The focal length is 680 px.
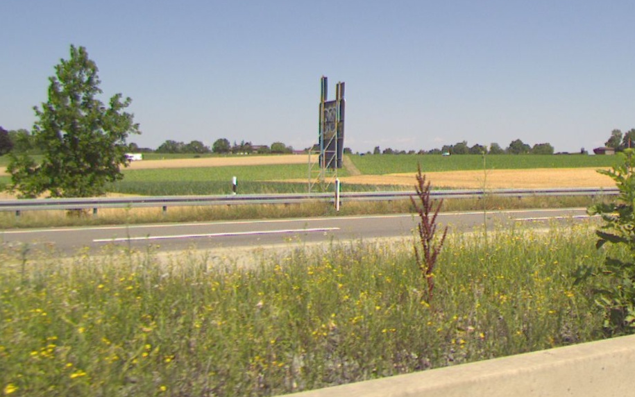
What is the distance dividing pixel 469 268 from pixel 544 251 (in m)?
0.86

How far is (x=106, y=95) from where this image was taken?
23982 mm

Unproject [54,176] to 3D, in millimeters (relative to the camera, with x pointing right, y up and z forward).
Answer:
(-8278, 729, 23180)

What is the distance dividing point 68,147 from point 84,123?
1.16 meters

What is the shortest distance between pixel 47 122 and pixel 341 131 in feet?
32.4

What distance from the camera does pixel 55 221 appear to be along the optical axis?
1952 cm

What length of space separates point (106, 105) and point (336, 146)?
813 cm

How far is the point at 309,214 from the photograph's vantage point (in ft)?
70.1

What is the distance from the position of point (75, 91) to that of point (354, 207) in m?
10.2

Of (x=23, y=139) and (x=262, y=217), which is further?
(x=23, y=139)

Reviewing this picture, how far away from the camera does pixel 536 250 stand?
4.46m

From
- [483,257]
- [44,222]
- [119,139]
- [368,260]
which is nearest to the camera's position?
[368,260]

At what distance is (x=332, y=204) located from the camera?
24129mm

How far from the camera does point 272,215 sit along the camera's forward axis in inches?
810

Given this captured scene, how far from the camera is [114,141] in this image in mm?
24092

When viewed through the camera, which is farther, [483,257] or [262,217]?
[262,217]

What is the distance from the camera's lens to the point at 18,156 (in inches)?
930

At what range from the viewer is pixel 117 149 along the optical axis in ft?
85.2

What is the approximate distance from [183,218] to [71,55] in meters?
8.14

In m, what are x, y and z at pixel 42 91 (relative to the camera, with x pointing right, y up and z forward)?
(-8.84, 3.38, 23.48)

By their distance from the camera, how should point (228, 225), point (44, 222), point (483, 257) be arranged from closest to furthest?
point (483, 257), point (228, 225), point (44, 222)

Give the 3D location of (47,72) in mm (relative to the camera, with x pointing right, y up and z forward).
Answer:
(-8442, 3885, 22733)

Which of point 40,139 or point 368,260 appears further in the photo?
point 40,139
